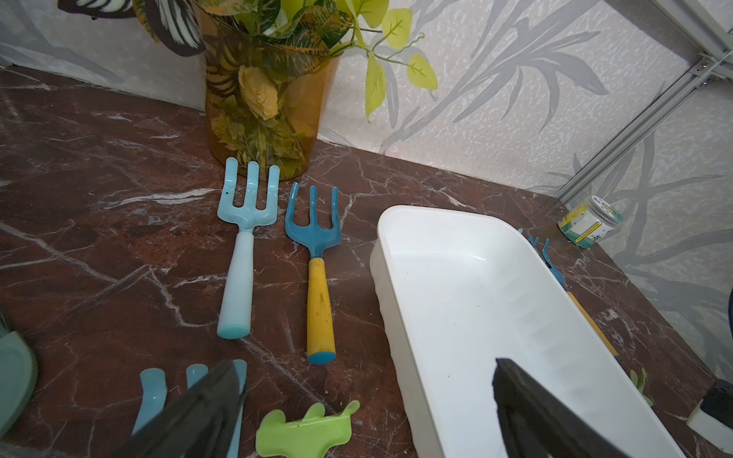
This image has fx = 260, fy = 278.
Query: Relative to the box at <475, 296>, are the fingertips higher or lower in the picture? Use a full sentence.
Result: In the picture, the fingertips appear lower than the box at <475, 296>.
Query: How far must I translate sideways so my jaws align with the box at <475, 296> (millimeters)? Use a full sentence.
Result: Relative to the jaws, the side-to-side position of the box at <475, 296> is 156 mm right.
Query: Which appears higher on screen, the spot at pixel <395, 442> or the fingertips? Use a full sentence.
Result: In the photo, the fingertips appear higher than the spot at pixel <395, 442>.
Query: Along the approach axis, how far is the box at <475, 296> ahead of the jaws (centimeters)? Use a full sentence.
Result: The forward distance from the fingertips along the tool axis to the box at <475, 296> is 22.0 cm.
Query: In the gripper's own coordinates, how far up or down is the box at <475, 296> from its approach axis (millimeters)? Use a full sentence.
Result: The up/down move of the end effector in its own frame that lines it up with the box at <475, 296> is 158 mm down.
